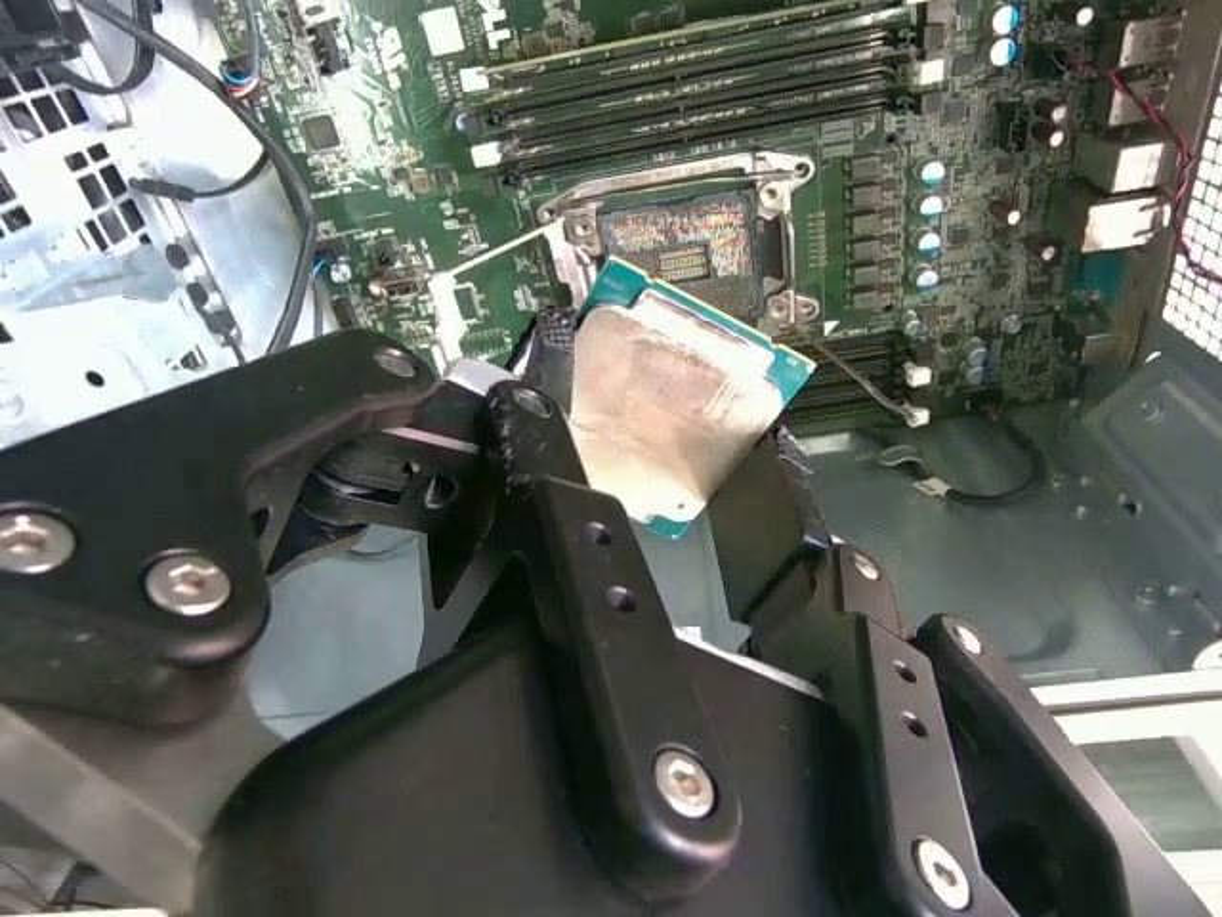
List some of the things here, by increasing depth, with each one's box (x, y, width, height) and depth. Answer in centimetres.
1. black cable: [48, 0, 107, 96], 24.8 cm
2. green motherboard: [254, 0, 924, 416], 27.9 cm
3. black cable: [130, 149, 139, 54], 28.8 cm
4. metal CPU socket: [598, 191, 164, 122], 28.8 cm
5. black cable: [859, 415, 189, 93], 32.1 cm

